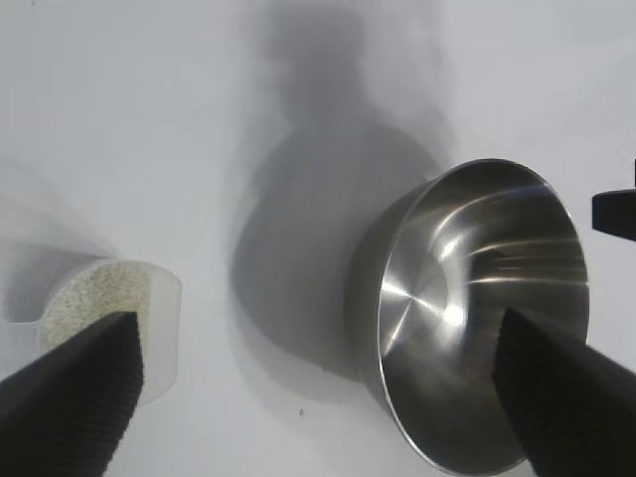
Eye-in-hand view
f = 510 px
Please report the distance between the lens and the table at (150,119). 31.1 cm or so.
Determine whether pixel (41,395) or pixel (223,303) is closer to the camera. It's pixel (41,395).
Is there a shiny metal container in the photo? Yes, there is a shiny metal container on the right side.
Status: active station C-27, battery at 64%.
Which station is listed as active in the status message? C-27
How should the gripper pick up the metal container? Grip it gently by its rim or side and keep it steady so it doesn't slip or tip over.
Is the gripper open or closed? The gripper is open, with its two dark fingers spread wide apart.
